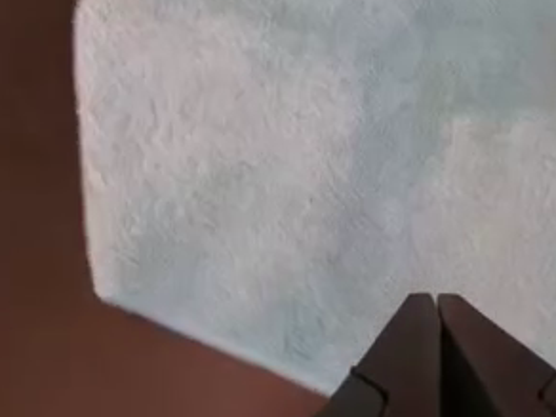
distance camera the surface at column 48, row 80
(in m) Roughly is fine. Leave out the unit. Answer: 0.30
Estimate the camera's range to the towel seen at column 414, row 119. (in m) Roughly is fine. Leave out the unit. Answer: 0.27
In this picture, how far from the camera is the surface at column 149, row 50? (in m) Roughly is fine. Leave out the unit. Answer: 0.30
